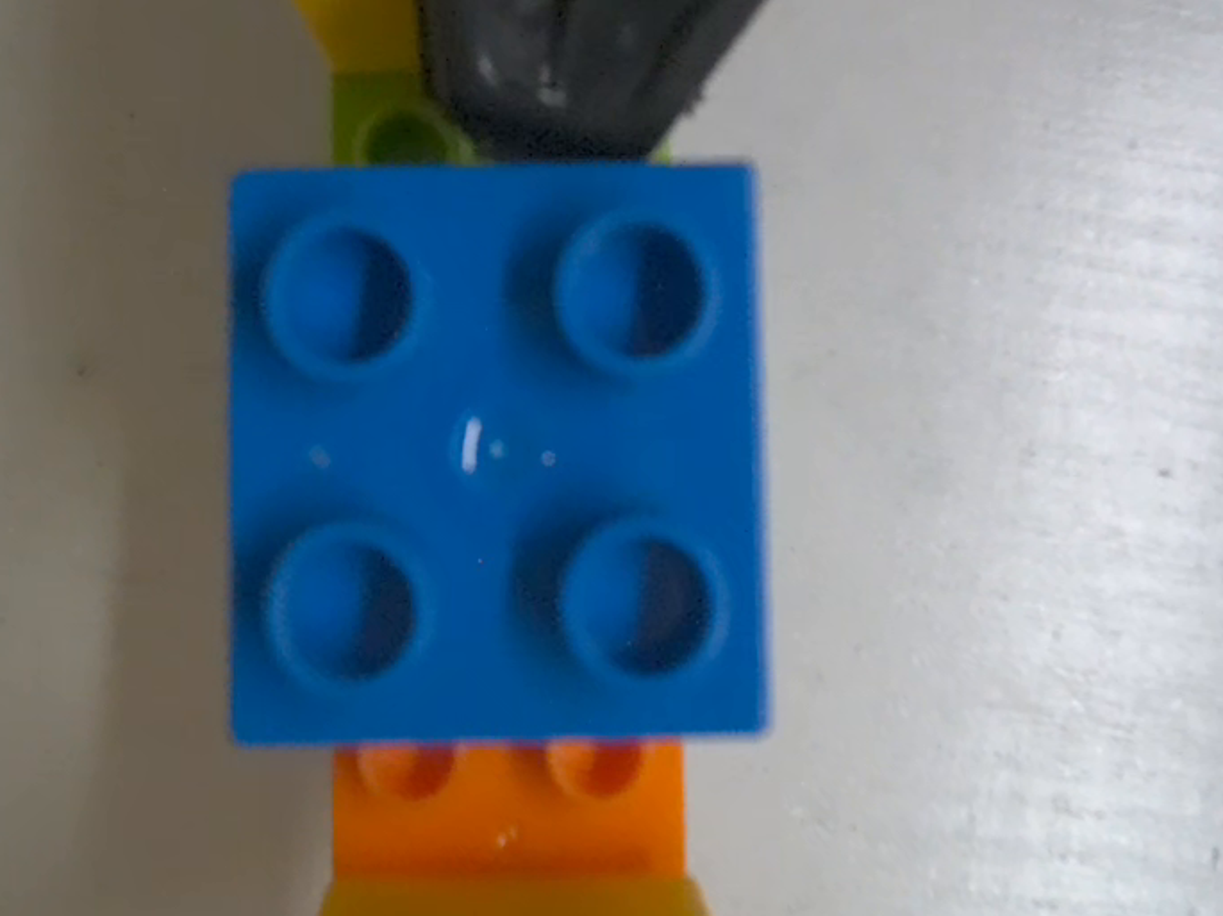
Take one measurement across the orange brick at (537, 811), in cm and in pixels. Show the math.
True size ≈ 2.9 cm
Opposite edges: (337, 816), (683, 809)
Size in the image = √((683 - 337)² + (816 - 809)²) = 346 px
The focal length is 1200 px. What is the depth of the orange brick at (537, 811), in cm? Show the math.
Distance from the camera = focal length · true size / size in the image = 1200 · 2.9 / 346 = 10.1 cm
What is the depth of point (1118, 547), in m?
0.164
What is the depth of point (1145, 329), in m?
0.166
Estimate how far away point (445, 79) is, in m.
0.080
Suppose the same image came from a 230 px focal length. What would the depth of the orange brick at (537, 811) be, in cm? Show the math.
Distance from the camera = focal length · true size / size in the image = 230 · 2.9 / 346 = 1.9 cm
